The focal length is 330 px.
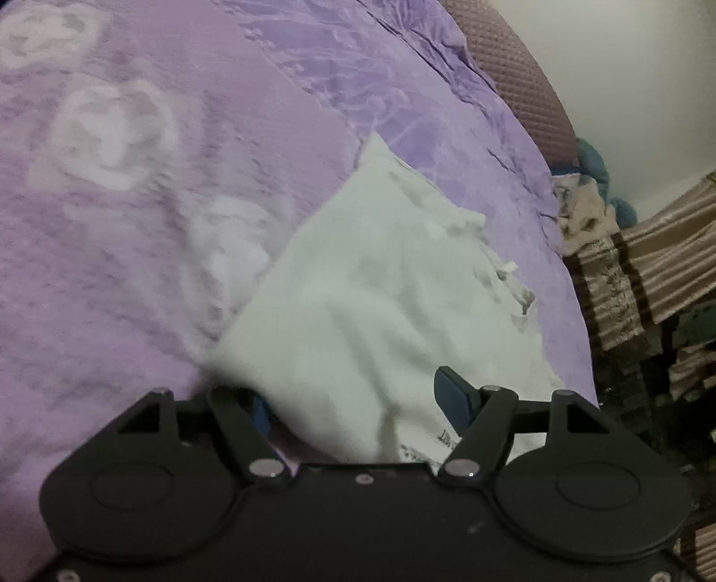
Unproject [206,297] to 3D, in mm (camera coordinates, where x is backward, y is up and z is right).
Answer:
(-137, -2, -72)

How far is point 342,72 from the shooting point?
1.225 feet

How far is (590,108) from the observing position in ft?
5.23

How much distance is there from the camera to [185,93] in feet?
0.53

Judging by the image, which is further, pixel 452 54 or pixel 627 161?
pixel 627 161

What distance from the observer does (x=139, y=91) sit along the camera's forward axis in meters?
0.14

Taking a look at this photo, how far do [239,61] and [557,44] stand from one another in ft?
7.12

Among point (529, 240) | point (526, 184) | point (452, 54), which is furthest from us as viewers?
point (526, 184)

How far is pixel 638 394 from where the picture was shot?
1.95 meters

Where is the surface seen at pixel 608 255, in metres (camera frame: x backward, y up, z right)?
(-1.571, 0.210, 1.387)

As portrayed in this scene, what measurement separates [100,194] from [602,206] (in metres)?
2.33

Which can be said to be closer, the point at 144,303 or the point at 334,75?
the point at 144,303

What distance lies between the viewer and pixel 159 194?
0.13 meters

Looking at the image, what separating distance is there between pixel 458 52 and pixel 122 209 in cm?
149.9

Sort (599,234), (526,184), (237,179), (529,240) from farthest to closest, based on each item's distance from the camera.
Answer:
(599,234) → (526,184) → (529,240) → (237,179)

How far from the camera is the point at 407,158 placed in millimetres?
399

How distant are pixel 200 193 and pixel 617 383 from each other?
2.87 m

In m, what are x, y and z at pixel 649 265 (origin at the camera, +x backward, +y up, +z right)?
(-1.370, 0.147, 1.561)

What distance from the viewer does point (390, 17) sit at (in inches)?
37.03

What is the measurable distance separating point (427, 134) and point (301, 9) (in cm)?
30.2

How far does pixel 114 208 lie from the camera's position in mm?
113

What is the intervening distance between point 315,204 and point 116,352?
15.7cm

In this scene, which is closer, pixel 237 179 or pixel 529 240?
pixel 237 179
